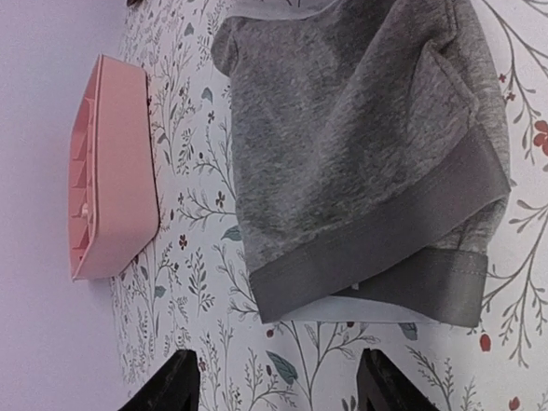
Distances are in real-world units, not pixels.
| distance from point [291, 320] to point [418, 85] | 0.163 metres |
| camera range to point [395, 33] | 0.131 metres |
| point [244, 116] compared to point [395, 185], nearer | Point [395, 185] |
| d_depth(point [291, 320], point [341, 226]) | 0.042 metres |
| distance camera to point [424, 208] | 0.129 metres |
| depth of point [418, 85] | 0.134 metres |
